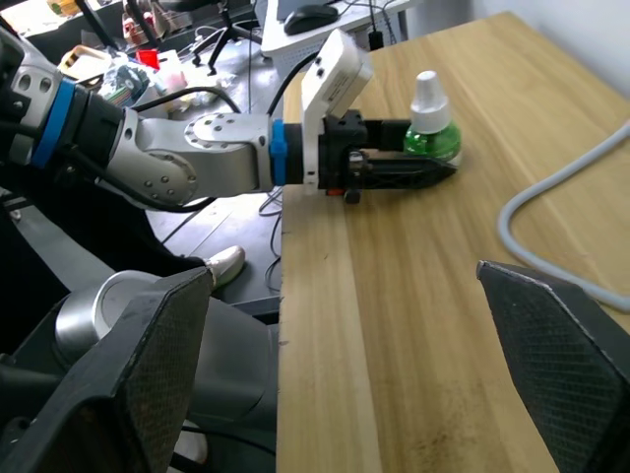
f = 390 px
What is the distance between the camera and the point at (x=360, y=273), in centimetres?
28.2
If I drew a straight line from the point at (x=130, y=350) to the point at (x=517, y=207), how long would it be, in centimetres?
27.9
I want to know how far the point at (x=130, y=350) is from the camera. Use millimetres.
64
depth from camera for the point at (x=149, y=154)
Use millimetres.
278
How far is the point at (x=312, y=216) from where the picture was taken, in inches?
13.2
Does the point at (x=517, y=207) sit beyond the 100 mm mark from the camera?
yes
